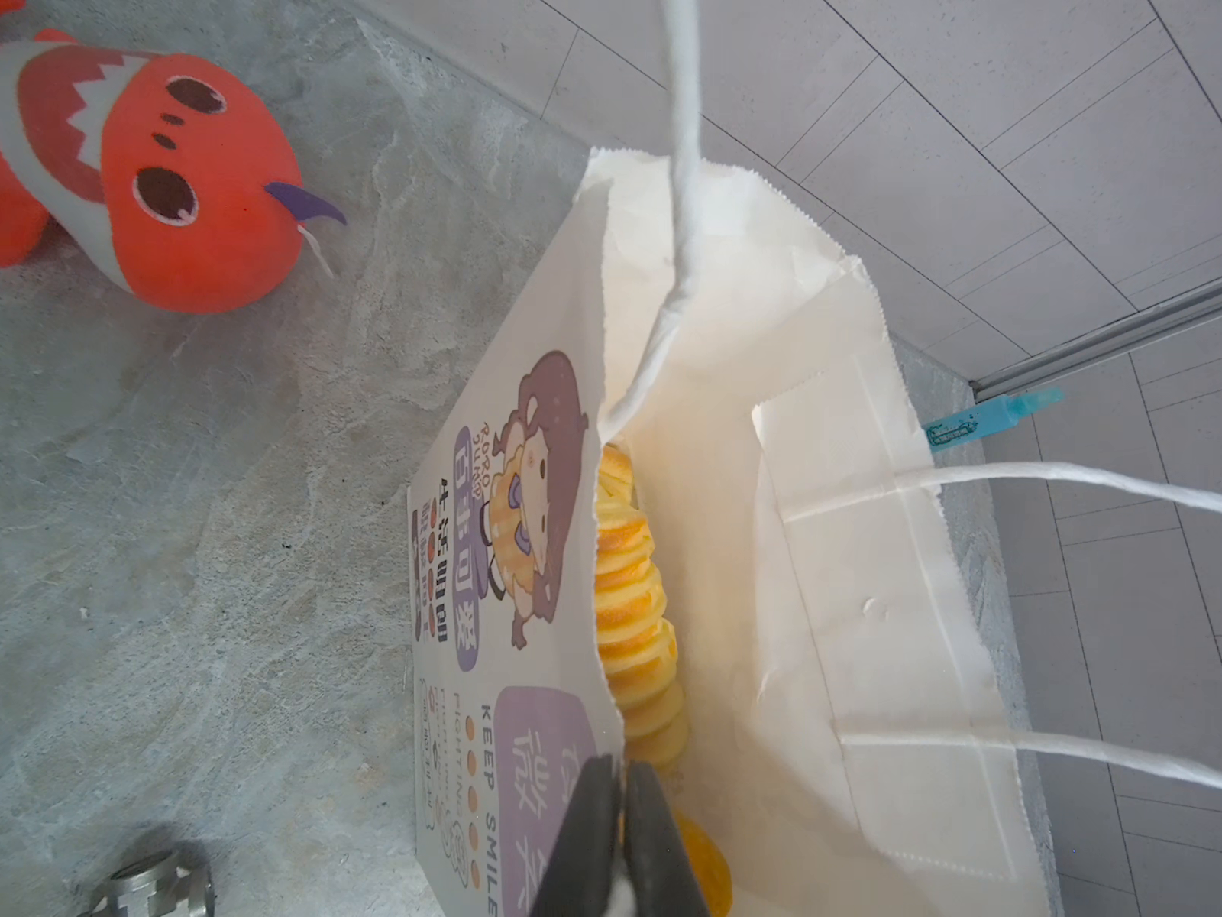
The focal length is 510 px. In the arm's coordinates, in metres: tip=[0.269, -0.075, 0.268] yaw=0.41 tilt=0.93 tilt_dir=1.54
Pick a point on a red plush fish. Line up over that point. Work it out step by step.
Red plush fish: pixel (132, 144)
Spot straight below the gripper: (536, 758)
Gap right in the picture ≈ -0.153 m
Gap up in the picture ≈ 0.232 m
Picture right, in the arm's axes = (cos(yaw), sin(yaw)) = (cos(0.41), sin(0.41)) = (0.917, 0.399)
Picture up, in the arm's axes = (-sin(yaw), cos(yaw)) = (-0.399, 0.917)
Move = gap right · picture right + gap up · picture up = -0.153 · (0.917, 0.399) + 0.232 · (-0.399, 0.917) = (-0.233, 0.152) m
Target = tip + move = (0.269, -0.075) + (-0.233, 0.152) = (0.036, 0.077) m
Length of the move = √((-0.233)² + 0.152²) = 0.278 m
Lined up before moving (within 0.02 m)? 0.278 ≥ 0.02, so no
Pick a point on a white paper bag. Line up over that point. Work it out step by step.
White paper bag: pixel (819, 609)
Spot straight below the gripper: (536, 758)
Gap right in the picture ≈ 0.128 m
Gap up in the picture ≈ 0.040 m
Picture right, in the arm's axes = (cos(yaw), sin(yaw)) = (cos(0.41), sin(0.41)) = (0.917, 0.399)
Picture up, in the arm's axes = (-sin(yaw), cos(yaw)) = (-0.399, 0.917)
Move = gap right · picture right + gap up · picture up = 0.128 · (0.917, 0.399) + 0.040 · (-0.399, 0.917) = (0.101, 0.088) m
Target = tip + move = (0.269, -0.075) + (0.101, 0.088) = (0.370, 0.013) m
Length of the move = √(0.101² + 0.088²) = 0.134 m
Lined up before moving (within 0.02 m)? 0.134 ≥ 0.02, so no
